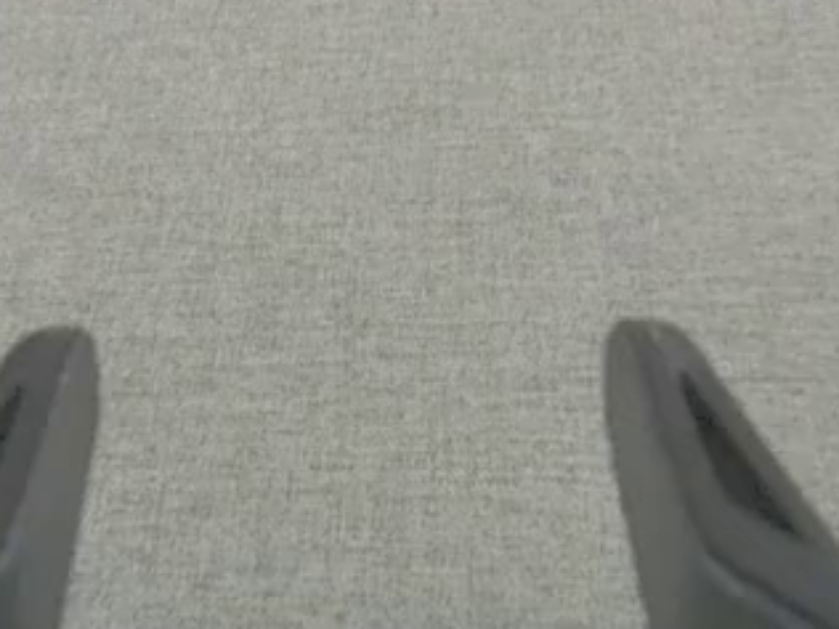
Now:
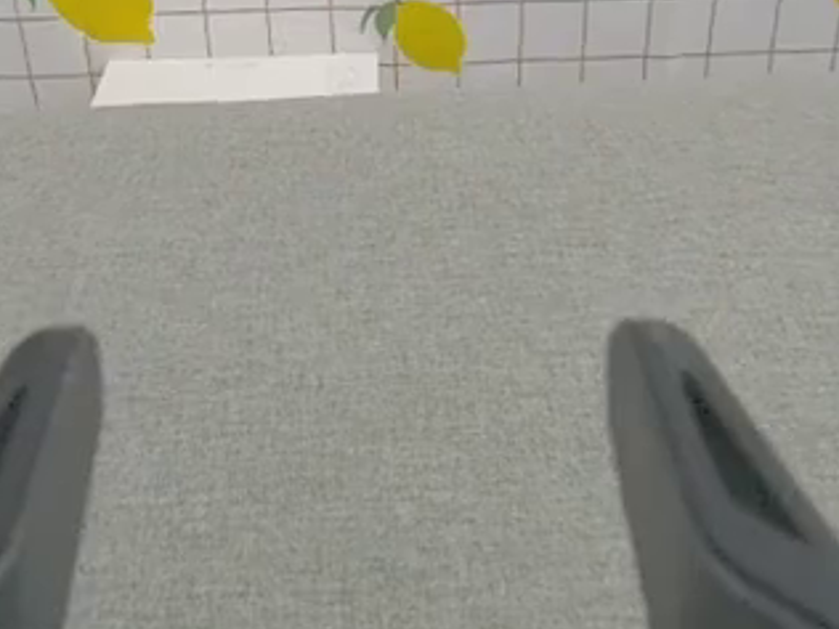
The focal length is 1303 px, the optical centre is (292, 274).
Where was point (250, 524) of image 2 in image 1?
[340, 154]
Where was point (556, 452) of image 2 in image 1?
[708, 84]
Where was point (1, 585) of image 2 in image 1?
on the gripper
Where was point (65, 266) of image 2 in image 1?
out of view
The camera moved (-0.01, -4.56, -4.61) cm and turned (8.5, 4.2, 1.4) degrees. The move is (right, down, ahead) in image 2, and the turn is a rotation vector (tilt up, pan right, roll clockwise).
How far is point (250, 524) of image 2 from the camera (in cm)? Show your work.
Match in image 1: (340, 154)
Lens distortion: small
Without the rotation = (340, 154) rotated by (-8.5, -4.2, -1.4) degrees = (244, 348)
Parallax in y = 348 - 524 = -176 px
Pixels from centre = 348 - 274 = 74 px
Depth = (focal length * move down - pixels from centre * move ahead) / parallax = (1303 * (-4.56) - 74 * (-4.61)) / (-176) = (-5941.68 - (-341.14)) / (-176) = -5600.54 / (-176) = 31.8 cm
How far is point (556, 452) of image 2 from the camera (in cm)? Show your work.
Match in image 1: (708, 84)
Lens distortion: small
Without the rotation = (708, 84) rotated by (-8.5, -4.2, -1.4) degrees = (599, 272)
Parallax in y = 272 - 452 = -180 px
Pixels from centre = 272 - 274 = -2 px
Depth = (focal length * move down - pixels from centre * move ahead) / parallax = (1303 * (-4.56) - (-2) * (-4.61)) / (-180) = (-5941.68 - 9.22) / (-180) = -5950.9 / (-180) = 33.1 cm
